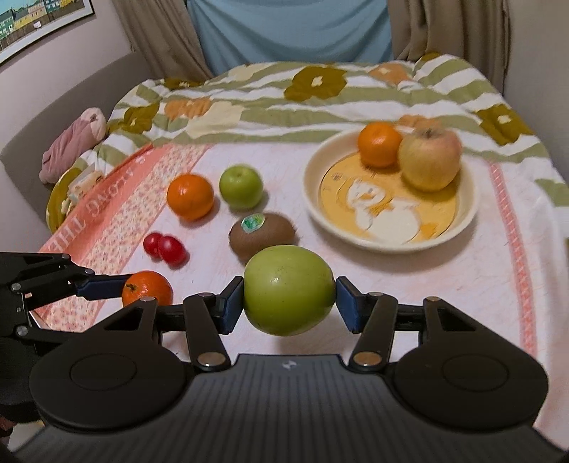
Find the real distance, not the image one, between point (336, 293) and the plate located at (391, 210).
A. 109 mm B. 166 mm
B.
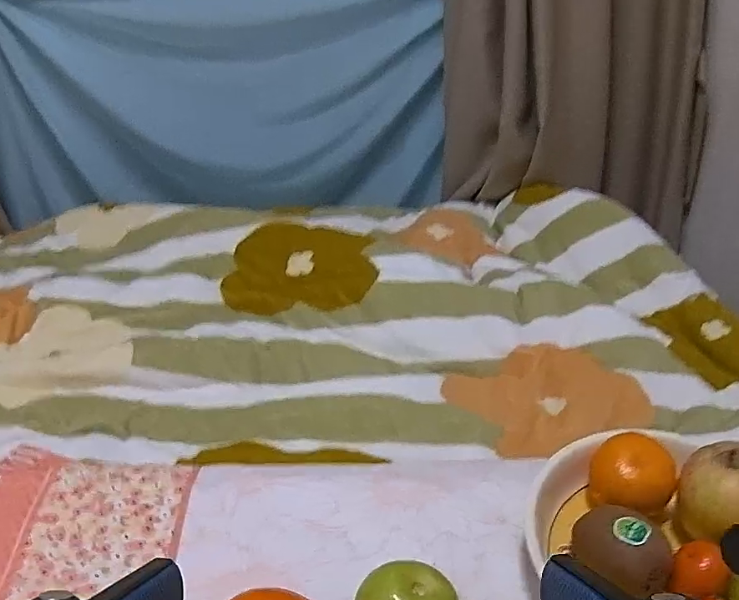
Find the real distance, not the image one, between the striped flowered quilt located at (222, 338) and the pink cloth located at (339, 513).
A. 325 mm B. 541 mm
B.
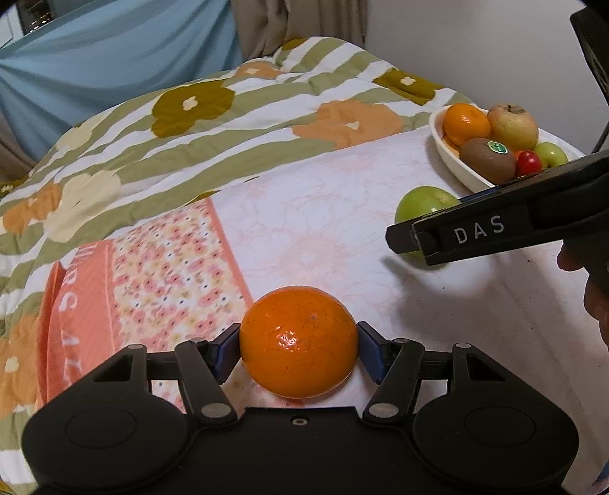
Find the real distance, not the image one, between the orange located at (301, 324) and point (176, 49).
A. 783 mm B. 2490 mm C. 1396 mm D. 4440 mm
C.
